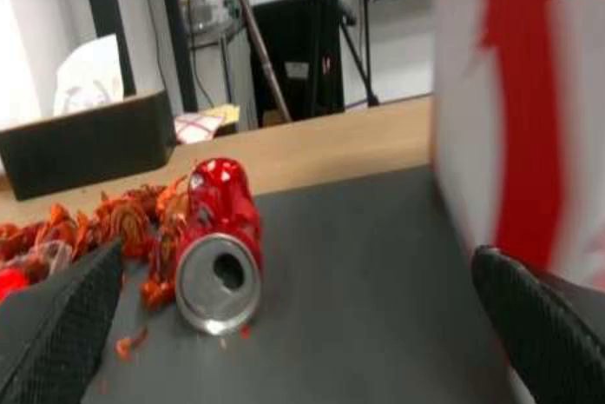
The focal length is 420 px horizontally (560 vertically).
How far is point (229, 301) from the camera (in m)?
0.273
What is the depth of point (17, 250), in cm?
40.1
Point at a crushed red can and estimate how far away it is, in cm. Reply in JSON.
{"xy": [221, 247], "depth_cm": 25.7}
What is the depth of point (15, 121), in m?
0.657
